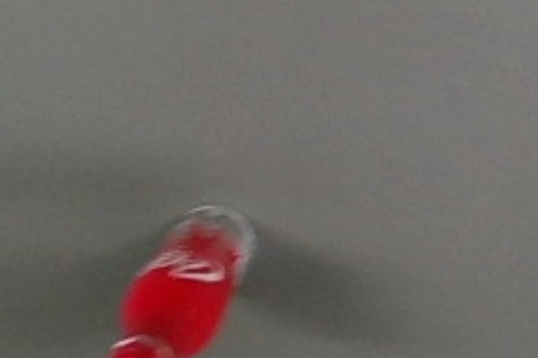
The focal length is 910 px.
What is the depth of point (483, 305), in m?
0.603
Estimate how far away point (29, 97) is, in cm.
57.8
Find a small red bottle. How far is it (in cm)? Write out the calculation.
Pixel: (181, 295)
Endpoints: (132, 286), (218, 329)
Apparent size = √((218 − 132)² + (329 − 286)²) = 96 px
Actual size ≈ 5.1 cm
Depth = focal length × actual size / apparent size = 910 × 5.1 / 96 = 48.3 cm
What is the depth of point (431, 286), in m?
0.601
